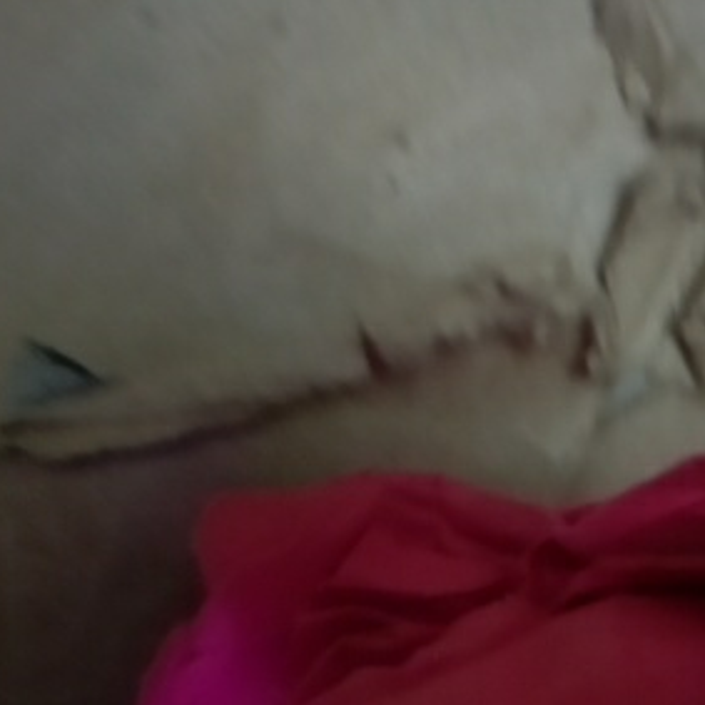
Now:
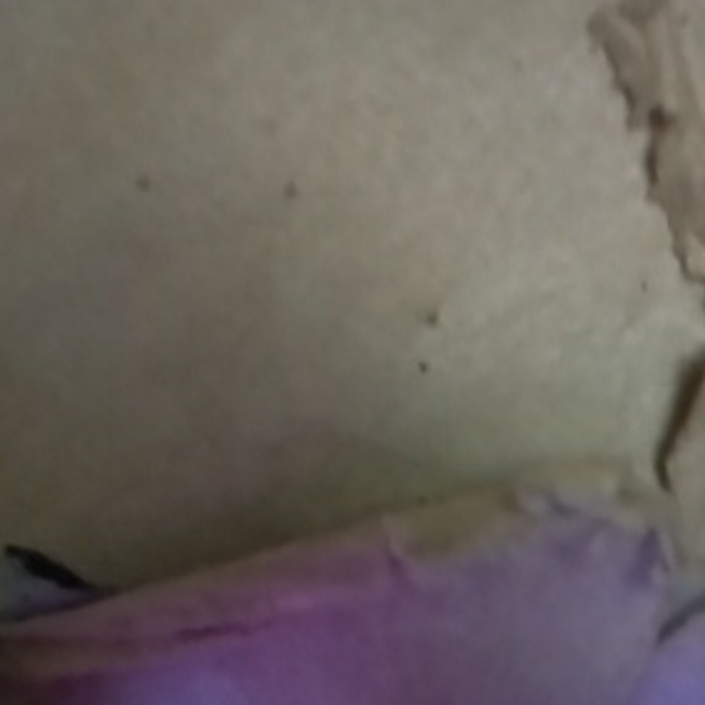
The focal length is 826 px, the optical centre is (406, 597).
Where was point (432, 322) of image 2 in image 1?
[402, 144]
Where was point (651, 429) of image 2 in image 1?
[593, 241]
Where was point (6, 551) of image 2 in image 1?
[27, 347]
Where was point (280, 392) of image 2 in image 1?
[267, 205]
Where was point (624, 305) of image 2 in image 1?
[569, 128]
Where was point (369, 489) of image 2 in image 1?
[347, 294]
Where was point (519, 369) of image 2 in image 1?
[478, 186]
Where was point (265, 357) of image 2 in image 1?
[254, 173]
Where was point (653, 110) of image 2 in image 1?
out of view
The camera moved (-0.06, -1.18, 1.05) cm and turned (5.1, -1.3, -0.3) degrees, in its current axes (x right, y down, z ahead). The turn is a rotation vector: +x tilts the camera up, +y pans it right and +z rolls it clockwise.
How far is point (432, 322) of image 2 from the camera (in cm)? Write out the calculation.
Same point in image 1: (402, 144)
Lens distortion: too large to triangulate
Depth by eye ≈ 6.0 cm
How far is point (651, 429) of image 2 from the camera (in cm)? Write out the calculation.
Same point in image 1: (593, 241)
Lens distortion: small
With the camera's turn undone = (593, 241) rotated by (-5.1, 1.3, 0.3) degrees = (608, 325)
Shift in y = 325 - 429 = -104 px
Pixels from centre = 325 - 597 = -272 px
Depth = (focal length × move down - pixels from centre × move ahead) / shift = (826 × (-1.18) - (-272) × 1.05) / (-104) = (-974.68 - (-285.6)) / (-104) = -689.08 / (-104) = 6.6 cm
